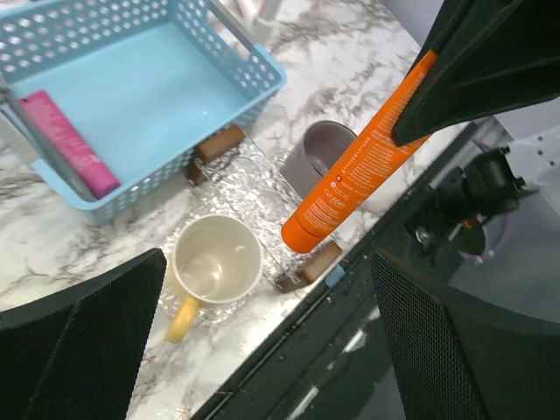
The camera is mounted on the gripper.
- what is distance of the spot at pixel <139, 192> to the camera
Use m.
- It's about 0.366 meters away.
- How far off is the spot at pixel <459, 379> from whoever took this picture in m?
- Close to 0.075 meters.
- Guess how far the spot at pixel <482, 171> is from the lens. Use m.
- It's 0.469 meters away.
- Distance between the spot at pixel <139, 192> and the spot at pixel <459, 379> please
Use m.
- My estimate is 0.354 meters.
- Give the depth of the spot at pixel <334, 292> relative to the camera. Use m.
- Approximately 0.455 meters.
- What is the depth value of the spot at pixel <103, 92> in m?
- It's about 0.421 meters away.
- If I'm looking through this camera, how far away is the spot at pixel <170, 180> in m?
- The depth is 0.418 meters.
